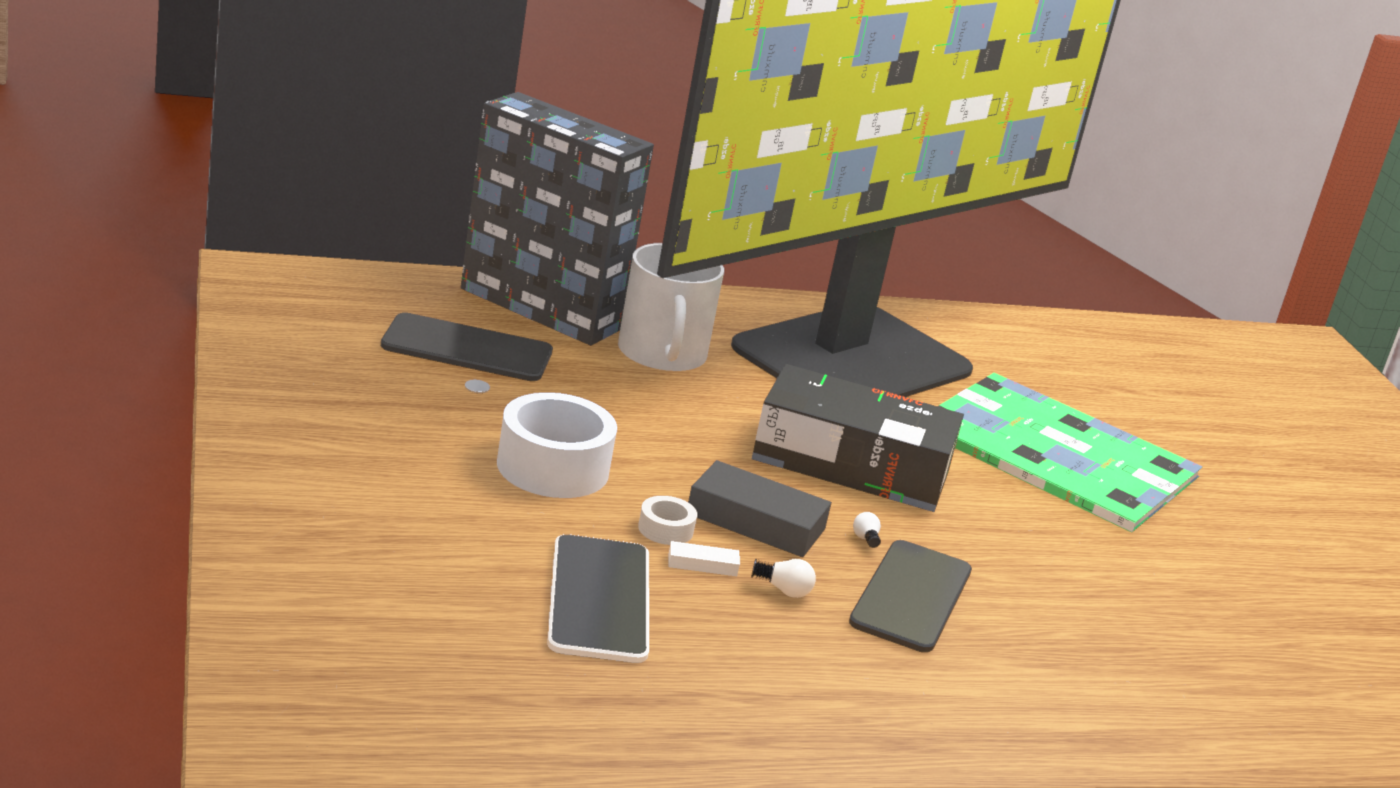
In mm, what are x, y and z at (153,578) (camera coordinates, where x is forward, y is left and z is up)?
(2855, 807, -272)

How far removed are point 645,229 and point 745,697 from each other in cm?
295.7

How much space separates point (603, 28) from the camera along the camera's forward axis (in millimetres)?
5598

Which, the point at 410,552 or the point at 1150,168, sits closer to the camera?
the point at 410,552

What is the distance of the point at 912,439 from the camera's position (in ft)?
5.662

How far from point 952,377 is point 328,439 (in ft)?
2.161

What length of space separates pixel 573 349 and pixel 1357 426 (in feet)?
2.776

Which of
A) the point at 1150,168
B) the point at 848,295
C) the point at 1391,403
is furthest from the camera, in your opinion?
the point at 1150,168

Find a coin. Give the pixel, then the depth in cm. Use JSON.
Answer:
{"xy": [477, 386], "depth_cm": 179.9}

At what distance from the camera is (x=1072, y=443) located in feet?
6.190

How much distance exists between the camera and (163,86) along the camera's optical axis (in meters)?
4.543

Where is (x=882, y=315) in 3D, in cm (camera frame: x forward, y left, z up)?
(208.2, -19.6, 8.5)

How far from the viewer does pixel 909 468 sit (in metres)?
1.731

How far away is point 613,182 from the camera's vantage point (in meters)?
1.840

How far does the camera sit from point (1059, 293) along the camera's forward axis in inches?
174.35

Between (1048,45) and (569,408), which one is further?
(1048,45)

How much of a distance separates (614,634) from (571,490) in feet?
0.687

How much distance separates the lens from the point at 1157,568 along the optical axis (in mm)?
1724
